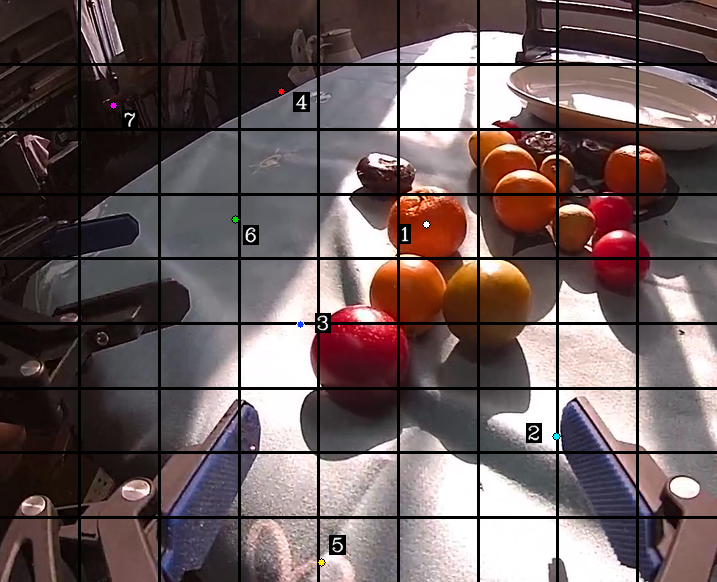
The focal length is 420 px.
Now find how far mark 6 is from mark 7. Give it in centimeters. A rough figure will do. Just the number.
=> 330
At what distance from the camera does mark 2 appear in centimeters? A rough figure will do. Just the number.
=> 12
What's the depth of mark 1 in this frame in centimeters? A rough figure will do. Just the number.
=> 21
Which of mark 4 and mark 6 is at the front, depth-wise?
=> mark 6
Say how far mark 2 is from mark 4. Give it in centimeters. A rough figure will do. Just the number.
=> 179
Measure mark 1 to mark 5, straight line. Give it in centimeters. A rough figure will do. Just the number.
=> 16
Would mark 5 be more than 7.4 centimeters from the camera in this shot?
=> yes
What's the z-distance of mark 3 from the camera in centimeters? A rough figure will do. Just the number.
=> 21
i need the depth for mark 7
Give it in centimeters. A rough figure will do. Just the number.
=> 262
